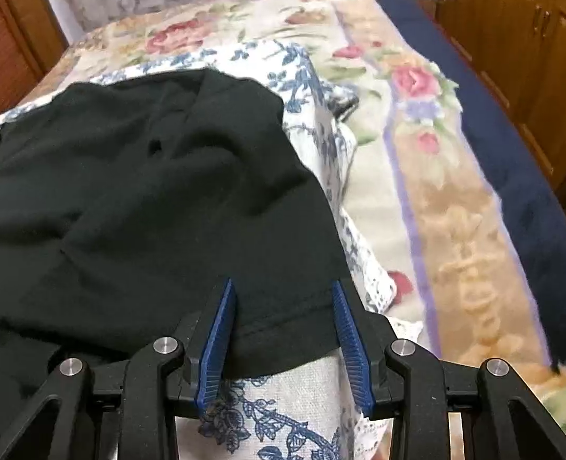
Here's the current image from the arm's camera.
Prompt: Let me check the distance from point (123,434) to the blue-flowered sheet at (281,442).
Response: Looks like 67 mm.

Prompt: Ranking point (49,147) and the blue-flowered sheet at (281,442) by distance from the camera, which comes out farther?
Response: The farther one is point (49,147).

Prompt: Camera-to-point (438,302) range?
Response: The camera is 364 mm from point (438,302).

Prompt: distance camera point (262,453)
Response: It's 97 mm away.

Prompt: Determine whether point (407,164) is located at a distance greater than 200 mm from the camera.
Response: Yes

Prompt: Which lies at a shorter distance from the camera: point (123,434) or point (297,438)?
Response: point (123,434)

Prompt: What's the depth of point (45,211) in this frame?
Response: Its depth is about 149 mm.

Prompt: Calculate the distance from point (262,453) to point (438,302).
Response: It comes to 334 mm.

